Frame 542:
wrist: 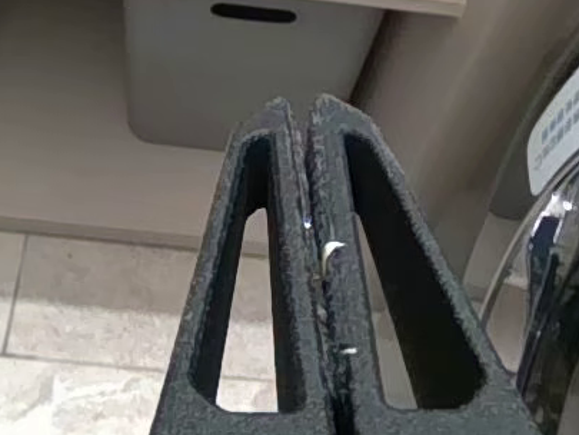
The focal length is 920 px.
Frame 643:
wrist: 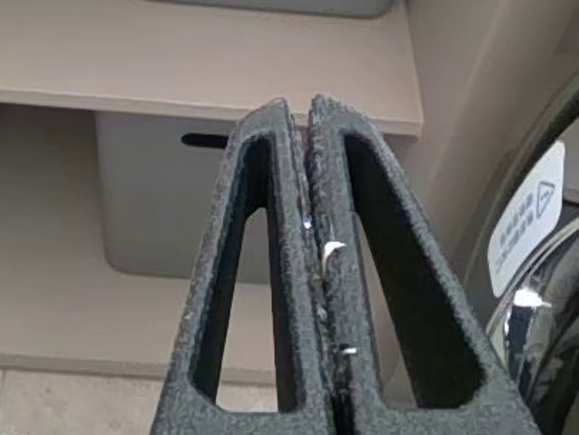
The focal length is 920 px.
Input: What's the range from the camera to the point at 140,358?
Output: 101.8 centimetres
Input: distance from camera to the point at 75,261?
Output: 107.6 centimetres
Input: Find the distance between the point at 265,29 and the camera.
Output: 76.7 centimetres
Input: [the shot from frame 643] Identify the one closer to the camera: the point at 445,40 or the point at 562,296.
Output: the point at 562,296
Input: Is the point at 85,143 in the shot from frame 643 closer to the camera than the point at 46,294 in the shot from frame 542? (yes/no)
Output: no
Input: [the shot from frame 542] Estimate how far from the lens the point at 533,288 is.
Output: 52.0 centimetres
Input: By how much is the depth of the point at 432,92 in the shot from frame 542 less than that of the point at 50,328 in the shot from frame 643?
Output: 26.9 centimetres
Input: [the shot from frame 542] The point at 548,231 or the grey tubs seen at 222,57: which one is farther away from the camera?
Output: the grey tubs seen at 222,57
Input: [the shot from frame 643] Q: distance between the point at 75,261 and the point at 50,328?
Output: 9.2 centimetres
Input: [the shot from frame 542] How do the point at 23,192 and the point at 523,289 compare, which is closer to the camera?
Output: the point at 523,289
